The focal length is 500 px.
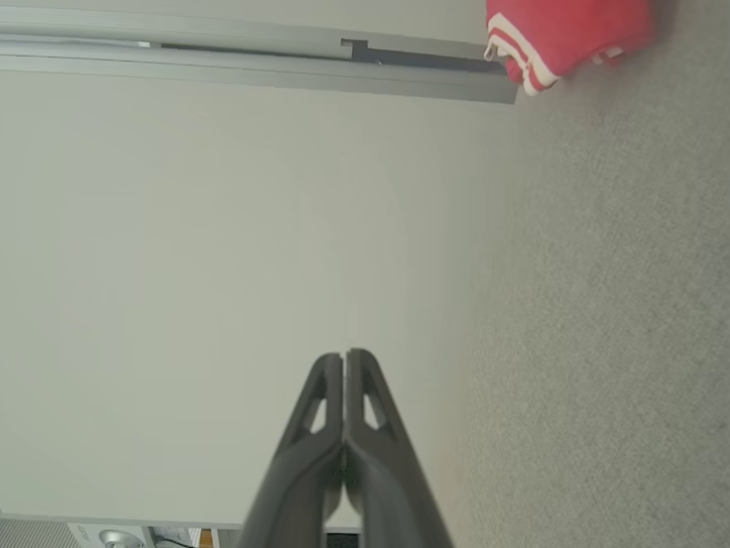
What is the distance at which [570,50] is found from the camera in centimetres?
19.9

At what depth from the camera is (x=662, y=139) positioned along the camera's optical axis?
20.1cm

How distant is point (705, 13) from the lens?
7.01 inches

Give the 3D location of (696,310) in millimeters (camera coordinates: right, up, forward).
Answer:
(116, -13, 180)

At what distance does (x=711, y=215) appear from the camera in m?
0.17

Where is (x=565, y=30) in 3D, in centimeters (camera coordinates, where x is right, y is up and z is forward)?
(7.9, 9.6, 20.1)

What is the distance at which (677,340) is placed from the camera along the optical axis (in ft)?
0.62

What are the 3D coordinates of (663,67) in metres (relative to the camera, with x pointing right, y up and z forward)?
(0.117, 0.081, 0.201)

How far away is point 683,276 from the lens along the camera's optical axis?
18.6 centimetres

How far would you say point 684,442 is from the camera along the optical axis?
0.598 feet

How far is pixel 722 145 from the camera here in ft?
0.56

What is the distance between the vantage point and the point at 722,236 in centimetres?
16.8
